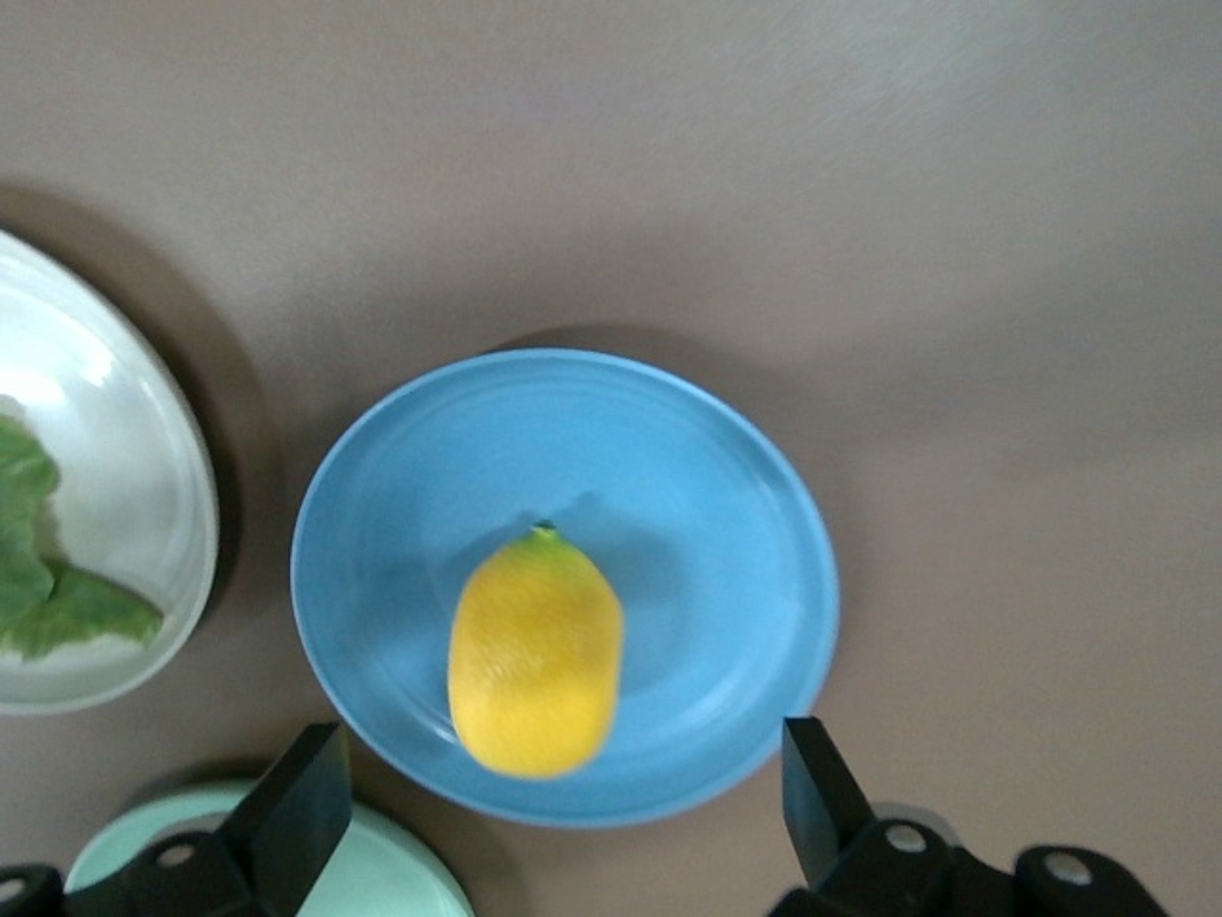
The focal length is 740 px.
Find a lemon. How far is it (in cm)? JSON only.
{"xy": [535, 648], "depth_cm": 22.8}
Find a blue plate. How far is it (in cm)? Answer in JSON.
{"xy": [707, 533], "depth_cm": 27.1}
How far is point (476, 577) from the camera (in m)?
0.248
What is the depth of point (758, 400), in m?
0.261
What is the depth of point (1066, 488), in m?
0.264
